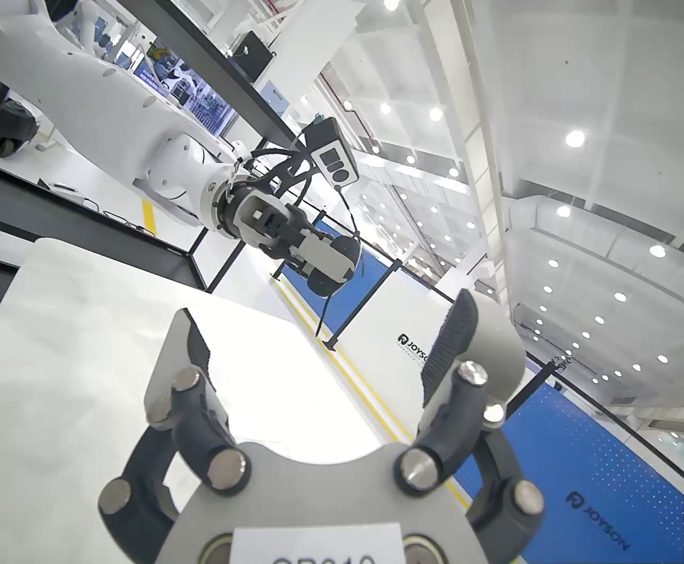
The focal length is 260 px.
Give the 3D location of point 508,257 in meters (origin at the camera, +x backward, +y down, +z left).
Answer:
(-5.005, -0.483, -3.445)

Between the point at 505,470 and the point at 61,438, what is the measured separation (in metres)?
0.314

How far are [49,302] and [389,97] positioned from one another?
4.441 m

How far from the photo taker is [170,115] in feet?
0.896

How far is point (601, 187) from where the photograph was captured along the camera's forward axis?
8.564 feet

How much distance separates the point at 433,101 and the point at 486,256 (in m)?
3.055

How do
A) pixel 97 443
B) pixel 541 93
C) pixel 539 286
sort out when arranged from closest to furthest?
pixel 97 443
pixel 541 93
pixel 539 286

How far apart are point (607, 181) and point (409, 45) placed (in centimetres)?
262.1

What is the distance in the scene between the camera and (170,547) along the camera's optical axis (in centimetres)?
4.8

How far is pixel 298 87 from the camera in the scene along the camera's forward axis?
2532 millimetres

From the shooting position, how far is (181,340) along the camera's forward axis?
0.091 m

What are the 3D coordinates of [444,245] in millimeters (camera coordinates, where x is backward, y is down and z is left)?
(-5867, -814, -2499)

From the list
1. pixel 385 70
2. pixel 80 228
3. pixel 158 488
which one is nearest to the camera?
pixel 158 488

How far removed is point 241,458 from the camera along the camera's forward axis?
0.057 m

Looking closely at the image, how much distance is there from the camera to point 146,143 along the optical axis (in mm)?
272

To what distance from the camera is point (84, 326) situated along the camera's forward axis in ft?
0.994

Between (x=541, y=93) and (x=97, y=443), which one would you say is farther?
(x=541, y=93)

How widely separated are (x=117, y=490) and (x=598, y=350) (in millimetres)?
7293

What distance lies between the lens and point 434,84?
2946mm

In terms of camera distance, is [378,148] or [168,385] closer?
[168,385]

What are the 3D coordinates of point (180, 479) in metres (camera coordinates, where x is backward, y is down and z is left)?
(-0.240, 0.188, 0.146)

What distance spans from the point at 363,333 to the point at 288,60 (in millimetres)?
2658
